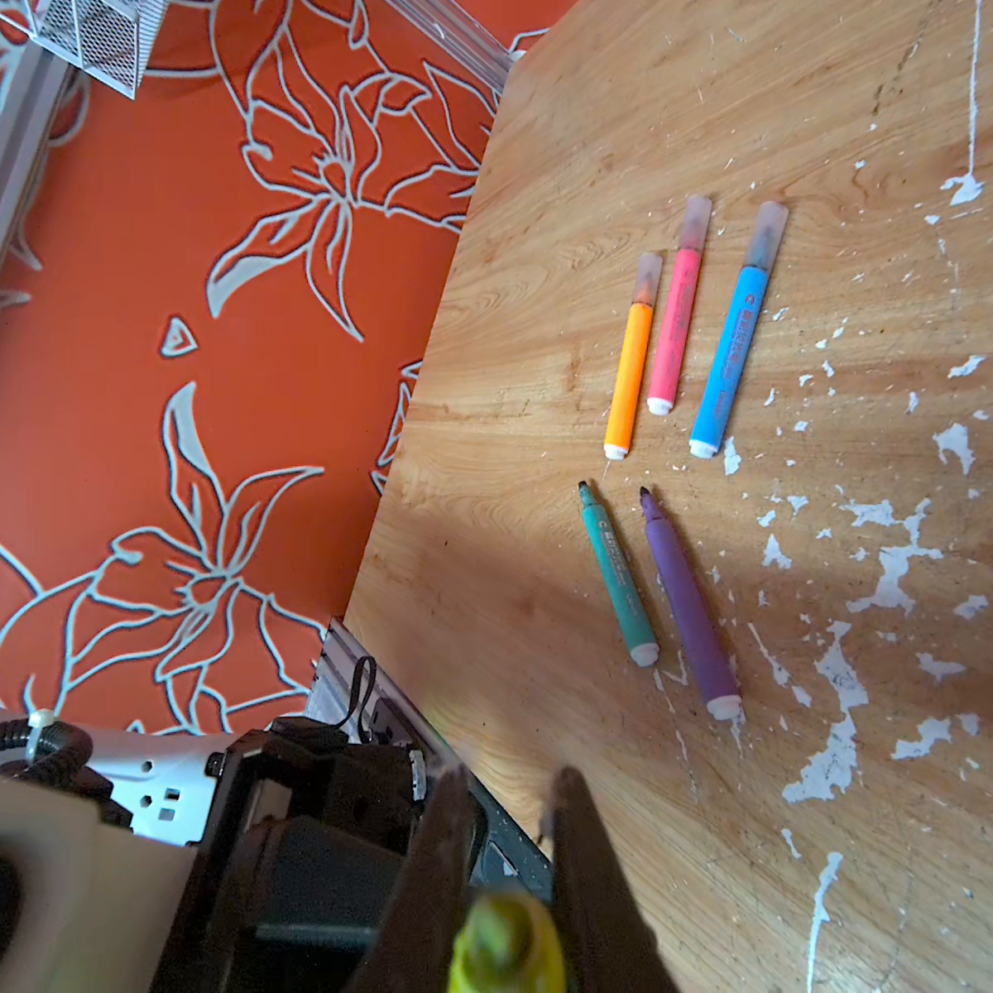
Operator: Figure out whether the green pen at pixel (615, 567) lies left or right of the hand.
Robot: Right.
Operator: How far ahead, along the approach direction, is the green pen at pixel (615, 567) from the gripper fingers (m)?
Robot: 0.205 m.
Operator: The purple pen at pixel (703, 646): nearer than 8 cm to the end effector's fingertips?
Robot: No.
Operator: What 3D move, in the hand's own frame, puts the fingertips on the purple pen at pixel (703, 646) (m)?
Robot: Right 0.093 m / down 0.096 m / forward 0.138 m.
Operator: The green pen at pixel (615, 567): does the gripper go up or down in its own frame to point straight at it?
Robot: Down.
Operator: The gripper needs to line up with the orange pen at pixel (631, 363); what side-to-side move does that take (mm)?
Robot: Right 82 mm.
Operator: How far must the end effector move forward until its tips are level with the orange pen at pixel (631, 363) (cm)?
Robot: 29.1 cm.
